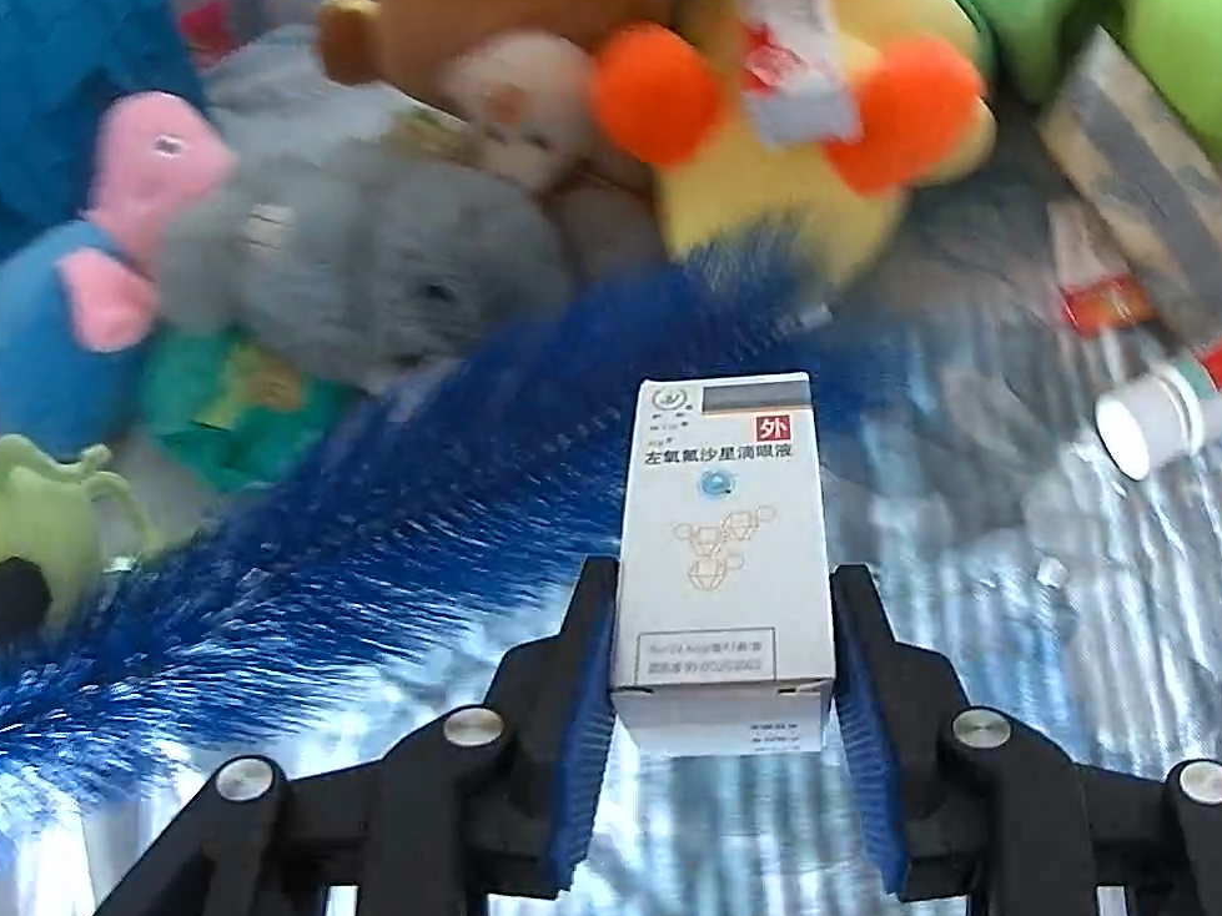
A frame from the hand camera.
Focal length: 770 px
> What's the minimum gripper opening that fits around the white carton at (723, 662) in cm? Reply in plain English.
Width-wise, the white carton at (723, 662) comes in at 3.0 cm.
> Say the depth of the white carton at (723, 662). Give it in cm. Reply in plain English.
From where the picture was taken, the white carton at (723, 662) is about 9.8 cm away.
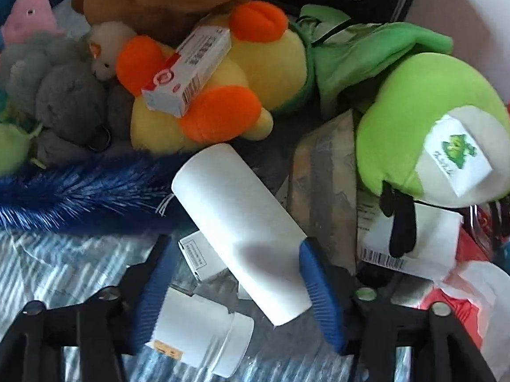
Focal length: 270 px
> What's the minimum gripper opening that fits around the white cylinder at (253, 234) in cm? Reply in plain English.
Width-wise, the white cylinder at (253, 234) comes in at 4.3 cm.
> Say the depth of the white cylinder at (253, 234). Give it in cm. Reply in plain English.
From where the picture was taken, the white cylinder at (253, 234) is about 13.4 cm away.
